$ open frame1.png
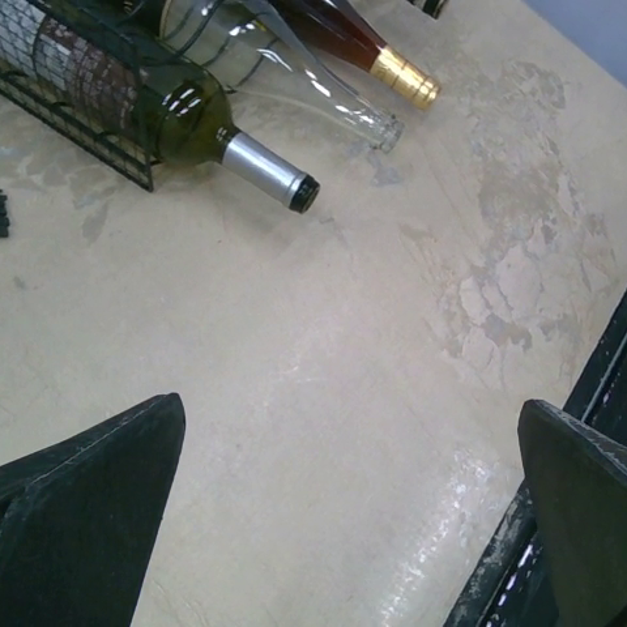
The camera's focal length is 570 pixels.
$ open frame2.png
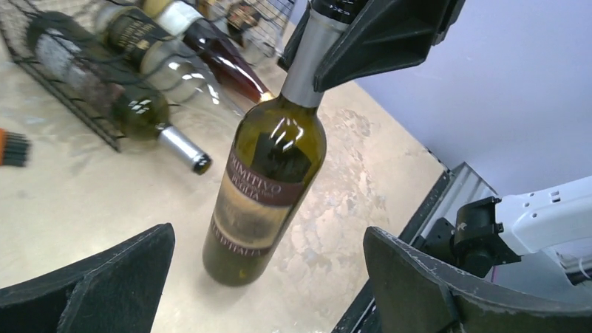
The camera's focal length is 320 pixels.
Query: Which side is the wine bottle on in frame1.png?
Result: left
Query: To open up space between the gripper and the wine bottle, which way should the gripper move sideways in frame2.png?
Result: right
